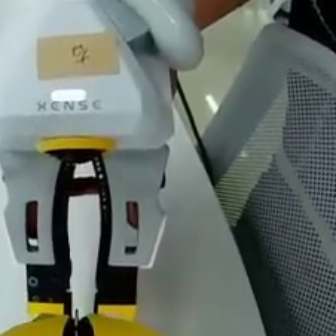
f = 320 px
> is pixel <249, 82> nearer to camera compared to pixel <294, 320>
No.
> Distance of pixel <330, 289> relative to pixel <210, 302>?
Roughly 10.4 centimeters.
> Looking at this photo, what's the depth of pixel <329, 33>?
Roughly 22.2 centimeters.
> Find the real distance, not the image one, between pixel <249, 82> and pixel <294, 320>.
Roughly 22.4 centimeters.
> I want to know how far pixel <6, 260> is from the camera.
Roughly 23.1 centimeters.
